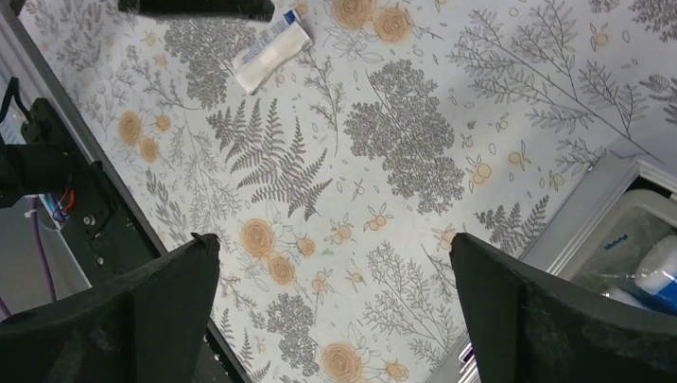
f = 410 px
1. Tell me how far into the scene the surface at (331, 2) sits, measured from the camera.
36.0 centimetres.
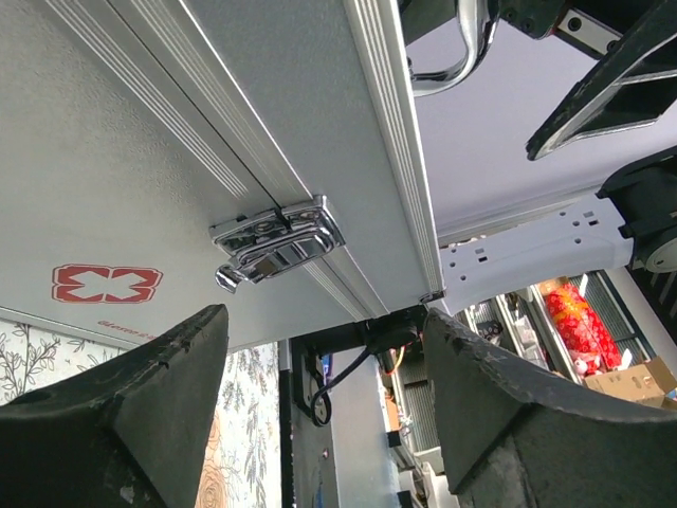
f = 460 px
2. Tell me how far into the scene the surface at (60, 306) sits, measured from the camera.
16.3 centimetres.
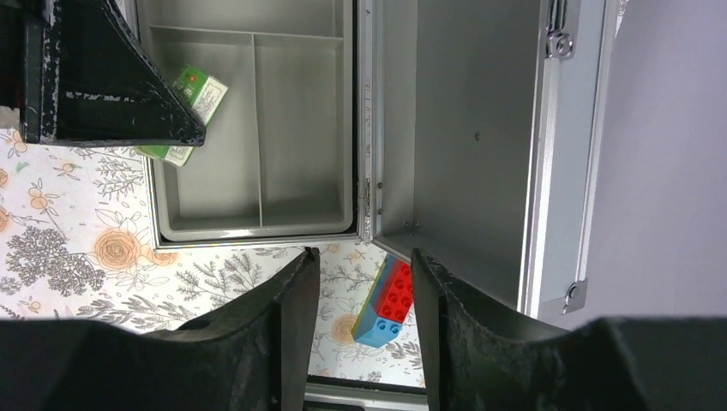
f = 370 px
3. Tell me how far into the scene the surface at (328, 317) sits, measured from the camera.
43.5 centimetres.
